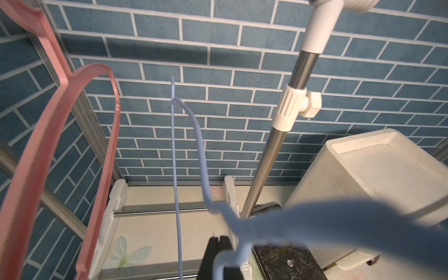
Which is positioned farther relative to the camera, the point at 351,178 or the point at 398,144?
the point at 398,144

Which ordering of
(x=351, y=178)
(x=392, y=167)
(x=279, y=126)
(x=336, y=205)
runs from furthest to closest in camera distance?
(x=392, y=167) → (x=351, y=178) → (x=279, y=126) → (x=336, y=205)

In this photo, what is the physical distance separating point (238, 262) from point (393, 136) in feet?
1.943

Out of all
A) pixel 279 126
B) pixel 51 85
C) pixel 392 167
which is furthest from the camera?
pixel 392 167

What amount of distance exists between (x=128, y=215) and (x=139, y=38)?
1.435 ft

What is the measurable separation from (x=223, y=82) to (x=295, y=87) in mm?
251

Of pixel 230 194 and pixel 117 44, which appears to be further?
pixel 230 194

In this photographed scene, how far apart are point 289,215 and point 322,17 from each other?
163mm

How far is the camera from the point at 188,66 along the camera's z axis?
0.369 m

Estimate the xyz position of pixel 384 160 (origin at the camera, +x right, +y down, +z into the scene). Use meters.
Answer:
(0.422, 0.024, 0.398)

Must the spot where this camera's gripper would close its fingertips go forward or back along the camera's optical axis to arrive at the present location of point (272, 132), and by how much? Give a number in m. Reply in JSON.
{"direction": "forward", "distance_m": 0.126}

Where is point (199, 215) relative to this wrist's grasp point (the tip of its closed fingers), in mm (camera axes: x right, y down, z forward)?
(-62, 144, 403)

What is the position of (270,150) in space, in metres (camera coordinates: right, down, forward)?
(0.078, 0.000, 0.236)

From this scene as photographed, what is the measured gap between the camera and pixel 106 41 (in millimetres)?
328

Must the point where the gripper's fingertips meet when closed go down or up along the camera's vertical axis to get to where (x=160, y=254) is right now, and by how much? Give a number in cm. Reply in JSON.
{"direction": "down", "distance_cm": 20.8}

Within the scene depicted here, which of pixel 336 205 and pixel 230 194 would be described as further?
pixel 230 194

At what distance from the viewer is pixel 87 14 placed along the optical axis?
0.299 m

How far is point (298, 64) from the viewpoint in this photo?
16.6 cm

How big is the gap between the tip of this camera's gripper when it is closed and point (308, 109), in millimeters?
174

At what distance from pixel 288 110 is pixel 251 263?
1.331 feet

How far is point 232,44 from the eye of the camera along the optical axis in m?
0.345

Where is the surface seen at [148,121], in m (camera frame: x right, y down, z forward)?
(-0.204, -0.077, 0.454)

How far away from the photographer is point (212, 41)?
339 millimetres

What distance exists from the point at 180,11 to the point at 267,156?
307mm

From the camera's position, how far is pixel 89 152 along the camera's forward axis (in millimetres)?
447

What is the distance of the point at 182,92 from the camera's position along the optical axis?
40.6 cm

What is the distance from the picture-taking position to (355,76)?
400 mm
